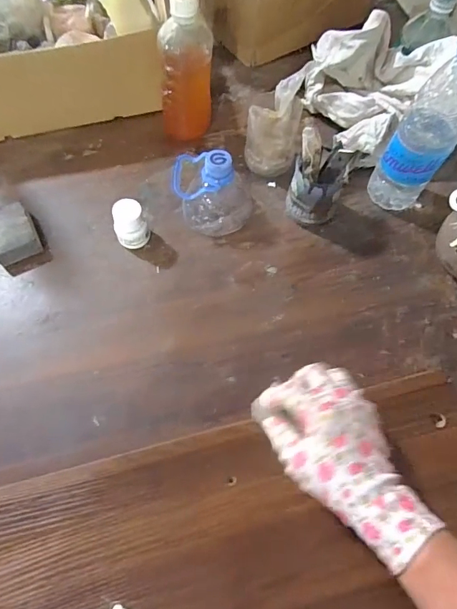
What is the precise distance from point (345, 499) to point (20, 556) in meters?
0.28

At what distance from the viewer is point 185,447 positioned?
1.337 ft

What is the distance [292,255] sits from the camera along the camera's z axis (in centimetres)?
51.6

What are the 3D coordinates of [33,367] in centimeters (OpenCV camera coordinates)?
(-20.9, 6.7, 44.9)

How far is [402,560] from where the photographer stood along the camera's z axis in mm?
295

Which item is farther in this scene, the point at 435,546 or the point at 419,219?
the point at 419,219

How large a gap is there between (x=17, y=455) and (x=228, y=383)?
21.5cm

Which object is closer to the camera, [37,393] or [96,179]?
[37,393]

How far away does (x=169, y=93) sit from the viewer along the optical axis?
0.52 meters

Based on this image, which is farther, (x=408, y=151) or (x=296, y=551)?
(x=408, y=151)

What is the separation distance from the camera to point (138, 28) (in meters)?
0.51

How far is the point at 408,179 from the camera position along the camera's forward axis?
49.5 cm

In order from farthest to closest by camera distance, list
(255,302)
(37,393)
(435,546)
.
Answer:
(255,302), (37,393), (435,546)

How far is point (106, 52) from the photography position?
518 millimetres

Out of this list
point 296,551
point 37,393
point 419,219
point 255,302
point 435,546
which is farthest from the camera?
point 419,219

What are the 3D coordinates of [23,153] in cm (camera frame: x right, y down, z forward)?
(-28.6, -21.1, 57.8)

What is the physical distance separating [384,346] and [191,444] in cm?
23.7

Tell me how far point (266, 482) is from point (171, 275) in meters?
0.25

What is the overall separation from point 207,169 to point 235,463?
1.039ft

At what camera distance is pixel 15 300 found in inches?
19.10

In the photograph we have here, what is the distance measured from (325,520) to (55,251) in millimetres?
419

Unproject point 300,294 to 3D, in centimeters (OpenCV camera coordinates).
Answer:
(8.4, -1.2, 49.4)

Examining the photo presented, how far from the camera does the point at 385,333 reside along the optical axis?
0.48 meters
